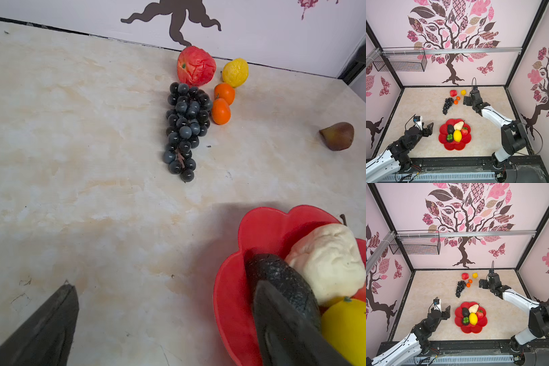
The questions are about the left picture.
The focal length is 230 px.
The bowl located at (228, 291) — how far ahead of the fingertips along the approach axis, in centimetres? -> 7.9
How far across, left or right, is the bowl located at (228, 291) from the jaws, in centimetres? -> right: 6.2
